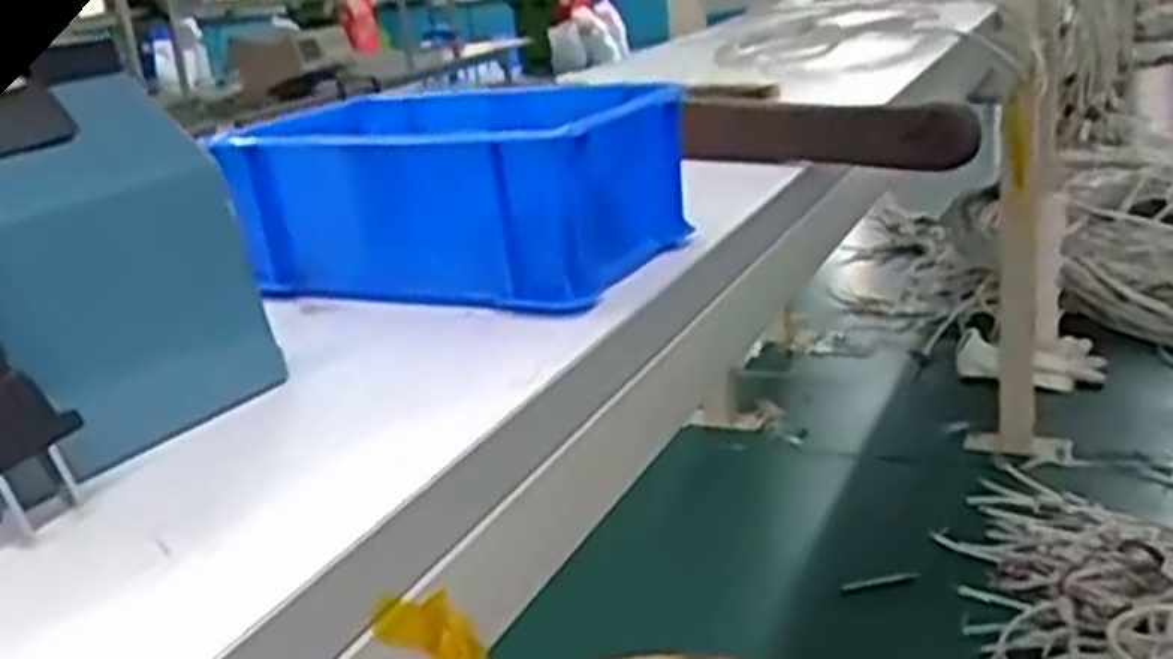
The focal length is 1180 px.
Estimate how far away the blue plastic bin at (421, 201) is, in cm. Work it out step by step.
Opposite edges: (237, 216), (682, 195)
Real span ≈ 15.2 cm
Apparent span = √((682 − 237)² + (216 − 195)²) = 445 px
Depth = focal length × real span ÷ apparent span = 1180 × 15.2 ÷ 445 = 40.3 cm
